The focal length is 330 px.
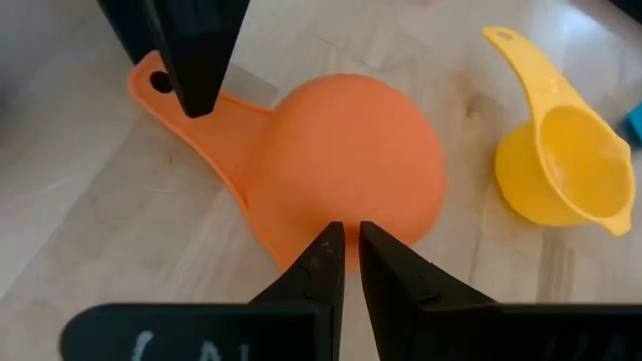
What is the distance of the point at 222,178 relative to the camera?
0.503 feet

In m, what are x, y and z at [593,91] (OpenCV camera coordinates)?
(0.227, -0.077, 0.270)

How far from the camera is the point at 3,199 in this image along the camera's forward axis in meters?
0.127

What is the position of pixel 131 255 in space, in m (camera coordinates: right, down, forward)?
(-0.080, 0.030, 0.135)

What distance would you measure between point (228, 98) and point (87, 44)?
71mm

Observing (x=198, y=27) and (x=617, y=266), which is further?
(x=617, y=266)

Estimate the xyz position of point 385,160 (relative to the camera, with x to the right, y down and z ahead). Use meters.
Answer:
(0.023, -0.008, 0.119)

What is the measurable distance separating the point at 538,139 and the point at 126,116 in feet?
0.677

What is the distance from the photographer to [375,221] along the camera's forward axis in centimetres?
11.4

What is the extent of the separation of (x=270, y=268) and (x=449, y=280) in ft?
0.327

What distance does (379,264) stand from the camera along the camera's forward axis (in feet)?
0.266

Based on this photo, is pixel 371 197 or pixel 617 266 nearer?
pixel 371 197

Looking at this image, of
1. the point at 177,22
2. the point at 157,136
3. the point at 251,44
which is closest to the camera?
the point at 177,22

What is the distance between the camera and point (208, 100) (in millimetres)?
129

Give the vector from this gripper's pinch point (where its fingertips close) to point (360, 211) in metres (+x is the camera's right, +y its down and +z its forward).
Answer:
(0.003, -0.009, 0.004)

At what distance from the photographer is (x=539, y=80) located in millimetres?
188

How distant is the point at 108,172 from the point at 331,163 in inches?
3.95

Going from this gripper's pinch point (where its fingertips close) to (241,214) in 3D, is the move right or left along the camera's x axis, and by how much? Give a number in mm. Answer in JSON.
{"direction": "left", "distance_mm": 49}

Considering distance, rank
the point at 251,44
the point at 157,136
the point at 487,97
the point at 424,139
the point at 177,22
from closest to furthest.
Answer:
the point at 177,22
the point at 424,139
the point at 157,136
the point at 251,44
the point at 487,97

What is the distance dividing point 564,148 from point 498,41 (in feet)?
0.261

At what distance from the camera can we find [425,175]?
123 millimetres

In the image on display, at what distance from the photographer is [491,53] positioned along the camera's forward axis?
0.244m

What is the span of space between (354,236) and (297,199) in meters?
0.024

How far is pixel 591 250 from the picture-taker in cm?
21.5

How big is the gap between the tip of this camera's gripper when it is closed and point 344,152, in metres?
0.031

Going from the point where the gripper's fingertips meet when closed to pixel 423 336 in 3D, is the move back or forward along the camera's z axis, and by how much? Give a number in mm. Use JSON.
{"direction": "back", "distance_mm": 52}

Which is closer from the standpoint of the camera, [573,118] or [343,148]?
[343,148]
